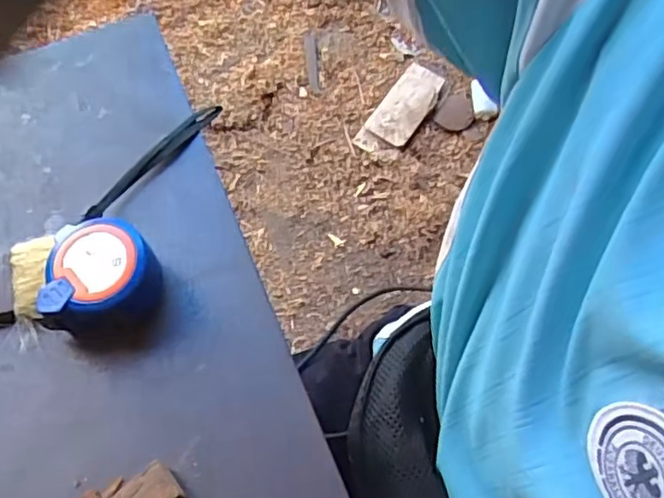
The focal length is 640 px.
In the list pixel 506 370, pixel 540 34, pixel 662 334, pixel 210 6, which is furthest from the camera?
pixel 210 6

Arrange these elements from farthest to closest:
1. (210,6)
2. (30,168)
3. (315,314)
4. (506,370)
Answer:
1. (210,6)
2. (315,314)
3. (30,168)
4. (506,370)

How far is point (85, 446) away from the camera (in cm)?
36.0

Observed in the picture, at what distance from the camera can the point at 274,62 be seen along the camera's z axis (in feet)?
4.547

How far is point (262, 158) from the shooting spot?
1.290m

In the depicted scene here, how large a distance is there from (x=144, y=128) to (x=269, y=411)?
0.227 meters

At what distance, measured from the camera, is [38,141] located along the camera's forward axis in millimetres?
453

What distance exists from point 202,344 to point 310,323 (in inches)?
29.98

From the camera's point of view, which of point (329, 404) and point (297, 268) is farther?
point (297, 268)

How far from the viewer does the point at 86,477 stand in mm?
354

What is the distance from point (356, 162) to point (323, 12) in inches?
16.43

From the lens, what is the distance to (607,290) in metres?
0.235

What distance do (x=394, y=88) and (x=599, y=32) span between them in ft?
3.693

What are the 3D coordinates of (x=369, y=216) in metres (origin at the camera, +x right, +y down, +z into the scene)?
(0.074, -0.064, 1.257)

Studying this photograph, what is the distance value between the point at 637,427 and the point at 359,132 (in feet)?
3.690

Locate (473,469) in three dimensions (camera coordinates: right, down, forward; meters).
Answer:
(0.086, 0.134, 0.387)

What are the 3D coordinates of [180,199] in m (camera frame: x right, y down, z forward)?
(-0.102, -0.033, 0.431)

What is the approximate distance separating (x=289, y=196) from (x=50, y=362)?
0.898 m

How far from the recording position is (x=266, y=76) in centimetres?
135.0

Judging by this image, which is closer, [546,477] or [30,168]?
[546,477]

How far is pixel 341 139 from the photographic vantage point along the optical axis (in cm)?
132.2

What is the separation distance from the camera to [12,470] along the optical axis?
1.166ft
